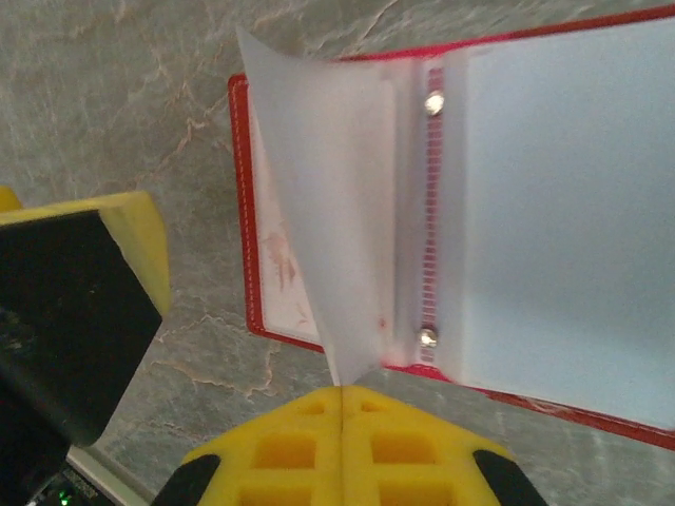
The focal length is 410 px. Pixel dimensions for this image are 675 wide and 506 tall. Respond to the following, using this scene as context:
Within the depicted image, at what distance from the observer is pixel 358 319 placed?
0.432ft

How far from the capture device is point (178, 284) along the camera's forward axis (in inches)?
8.31

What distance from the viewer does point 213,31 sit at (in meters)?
0.162

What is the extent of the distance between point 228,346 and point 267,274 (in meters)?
0.051

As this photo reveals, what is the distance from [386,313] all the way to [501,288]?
0.037m

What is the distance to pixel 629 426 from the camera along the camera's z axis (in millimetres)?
112

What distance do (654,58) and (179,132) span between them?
172 millimetres

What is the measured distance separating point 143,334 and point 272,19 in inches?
4.51

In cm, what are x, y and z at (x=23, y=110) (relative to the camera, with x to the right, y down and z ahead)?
(-20.4, -9.0, 26.2)

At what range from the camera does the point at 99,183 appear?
23.2 centimetres

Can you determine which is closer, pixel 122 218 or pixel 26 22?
pixel 122 218

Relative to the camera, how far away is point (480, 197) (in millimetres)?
120

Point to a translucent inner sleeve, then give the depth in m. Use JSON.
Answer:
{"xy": [338, 211], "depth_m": 0.126}

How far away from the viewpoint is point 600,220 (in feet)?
0.345

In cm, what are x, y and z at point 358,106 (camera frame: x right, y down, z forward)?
(0.5, -4.3, 12.4)

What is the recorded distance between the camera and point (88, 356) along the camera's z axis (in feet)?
0.321

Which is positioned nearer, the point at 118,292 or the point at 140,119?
the point at 118,292

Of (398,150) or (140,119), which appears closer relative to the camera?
(398,150)
